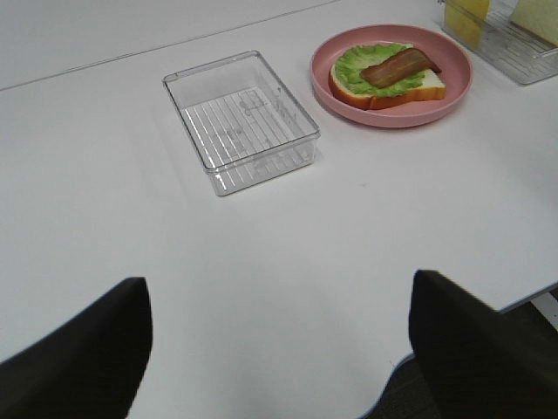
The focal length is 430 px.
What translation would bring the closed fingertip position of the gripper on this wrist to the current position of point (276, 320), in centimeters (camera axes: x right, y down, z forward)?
(0.0, 8.2, 25.6)

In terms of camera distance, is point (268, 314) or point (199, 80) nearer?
point (268, 314)

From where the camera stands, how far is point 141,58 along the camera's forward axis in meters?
0.667

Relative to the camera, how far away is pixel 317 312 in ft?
1.245

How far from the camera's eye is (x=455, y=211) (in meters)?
0.446

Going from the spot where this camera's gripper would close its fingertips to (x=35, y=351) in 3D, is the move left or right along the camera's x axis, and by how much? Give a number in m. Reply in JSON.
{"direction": "left", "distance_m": 0.045}

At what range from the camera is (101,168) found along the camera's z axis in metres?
0.513

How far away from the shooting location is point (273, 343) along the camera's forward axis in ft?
1.194

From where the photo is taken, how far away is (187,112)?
577 millimetres

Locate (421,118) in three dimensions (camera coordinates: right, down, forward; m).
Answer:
(0.172, -0.086, 0.516)

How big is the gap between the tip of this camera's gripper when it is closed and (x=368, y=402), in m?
0.256

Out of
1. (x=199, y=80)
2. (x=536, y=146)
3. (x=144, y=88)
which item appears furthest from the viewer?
(x=144, y=88)

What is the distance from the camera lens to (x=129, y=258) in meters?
0.428

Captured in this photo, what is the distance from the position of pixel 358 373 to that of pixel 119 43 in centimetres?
61.4

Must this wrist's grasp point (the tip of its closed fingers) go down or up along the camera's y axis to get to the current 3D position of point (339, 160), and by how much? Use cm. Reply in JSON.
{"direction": "up", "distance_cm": 6.7}

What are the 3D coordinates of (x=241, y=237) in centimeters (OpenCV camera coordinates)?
(-3.7, 4.8, 43.8)

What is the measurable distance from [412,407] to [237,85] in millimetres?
846

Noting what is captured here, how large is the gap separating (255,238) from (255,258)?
0.079 ft

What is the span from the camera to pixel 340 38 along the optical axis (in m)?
0.630

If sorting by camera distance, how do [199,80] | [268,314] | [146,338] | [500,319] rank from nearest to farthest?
1. [500,319]
2. [146,338]
3. [268,314]
4. [199,80]

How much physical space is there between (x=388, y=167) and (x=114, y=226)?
1.009 ft

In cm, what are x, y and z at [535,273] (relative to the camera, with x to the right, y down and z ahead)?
(23.5, 7.6, 39.5)

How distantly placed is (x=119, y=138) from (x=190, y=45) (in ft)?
0.733

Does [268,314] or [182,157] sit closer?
[268,314]

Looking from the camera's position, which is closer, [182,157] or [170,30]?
[182,157]

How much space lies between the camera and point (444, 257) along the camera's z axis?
411 millimetres

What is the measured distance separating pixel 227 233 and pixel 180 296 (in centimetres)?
7.9
